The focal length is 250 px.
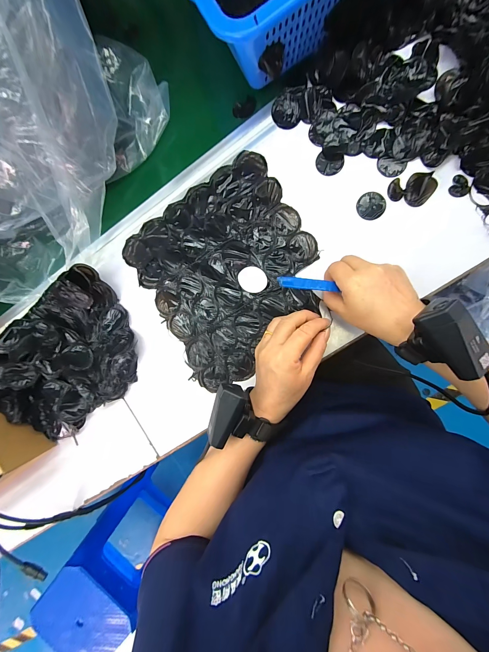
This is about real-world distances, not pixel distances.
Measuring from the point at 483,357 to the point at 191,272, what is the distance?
13.34 inches

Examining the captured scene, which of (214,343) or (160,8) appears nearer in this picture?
(214,343)

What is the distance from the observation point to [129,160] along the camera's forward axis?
381 mm

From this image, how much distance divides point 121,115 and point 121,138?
0.03 m

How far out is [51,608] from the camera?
73.6cm

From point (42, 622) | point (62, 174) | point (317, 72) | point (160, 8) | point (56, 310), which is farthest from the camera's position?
point (42, 622)

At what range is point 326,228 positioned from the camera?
348 mm

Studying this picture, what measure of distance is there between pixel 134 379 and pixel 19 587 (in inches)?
67.74

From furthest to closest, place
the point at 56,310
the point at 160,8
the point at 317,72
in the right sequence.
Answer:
the point at 160,8 > the point at 56,310 > the point at 317,72

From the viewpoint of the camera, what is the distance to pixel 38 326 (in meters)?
0.39

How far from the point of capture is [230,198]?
365mm

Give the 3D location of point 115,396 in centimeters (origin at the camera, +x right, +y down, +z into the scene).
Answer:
(-19.7, 10.7, 39.0)

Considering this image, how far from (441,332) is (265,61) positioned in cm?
36.5

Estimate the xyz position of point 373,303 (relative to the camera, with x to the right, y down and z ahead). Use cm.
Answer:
(13.3, -2.3, 26.2)

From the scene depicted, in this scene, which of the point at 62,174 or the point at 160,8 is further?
the point at 160,8

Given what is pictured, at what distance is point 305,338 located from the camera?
28.0cm

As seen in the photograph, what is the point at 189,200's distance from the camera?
14.68 inches

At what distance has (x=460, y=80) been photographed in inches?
11.75

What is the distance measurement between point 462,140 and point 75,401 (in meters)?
0.64

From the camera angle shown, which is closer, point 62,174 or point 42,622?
point 62,174

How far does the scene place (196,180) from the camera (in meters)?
0.37

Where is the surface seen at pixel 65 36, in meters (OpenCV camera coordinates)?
(-0.179, -0.290, 0.255)

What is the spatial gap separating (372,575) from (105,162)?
1.585 ft
